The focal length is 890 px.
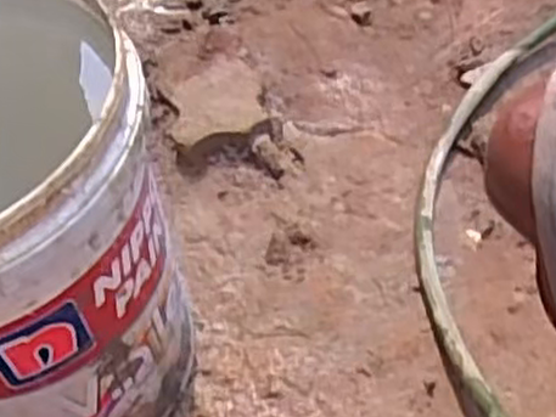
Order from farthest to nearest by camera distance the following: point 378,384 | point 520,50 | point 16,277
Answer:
point 520,50 → point 378,384 → point 16,277

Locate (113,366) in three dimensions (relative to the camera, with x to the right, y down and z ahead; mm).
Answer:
(-130, 125, 701)

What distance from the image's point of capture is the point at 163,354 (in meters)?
0.761

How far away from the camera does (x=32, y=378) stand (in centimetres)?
64.5

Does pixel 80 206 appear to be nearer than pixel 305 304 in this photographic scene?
Yes

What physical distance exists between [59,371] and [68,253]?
5.06 inches

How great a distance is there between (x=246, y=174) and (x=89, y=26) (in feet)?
1.063

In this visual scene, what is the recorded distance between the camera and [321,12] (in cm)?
115.4

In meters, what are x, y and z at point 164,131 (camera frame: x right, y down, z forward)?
(-0.131, -0.088, 1.026)

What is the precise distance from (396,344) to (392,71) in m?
0.375

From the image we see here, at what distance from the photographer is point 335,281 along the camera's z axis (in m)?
0.881

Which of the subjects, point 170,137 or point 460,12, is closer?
point 170,137

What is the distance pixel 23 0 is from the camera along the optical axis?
692 mm

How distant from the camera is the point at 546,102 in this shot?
1.491 feet

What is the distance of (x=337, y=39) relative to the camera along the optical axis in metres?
1.114

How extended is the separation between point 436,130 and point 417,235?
16.9cm

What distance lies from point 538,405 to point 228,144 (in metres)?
0.411

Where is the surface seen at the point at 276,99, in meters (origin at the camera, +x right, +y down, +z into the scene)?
(-0.002, -0.126, 1.029)

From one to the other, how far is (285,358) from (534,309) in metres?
0.235

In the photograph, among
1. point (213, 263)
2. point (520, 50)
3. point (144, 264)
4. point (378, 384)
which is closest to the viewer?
point (144, 264)

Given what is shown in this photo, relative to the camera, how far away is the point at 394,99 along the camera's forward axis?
103.9 cm

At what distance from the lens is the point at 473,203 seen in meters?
0.935

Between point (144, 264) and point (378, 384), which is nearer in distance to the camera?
point (144, 264)
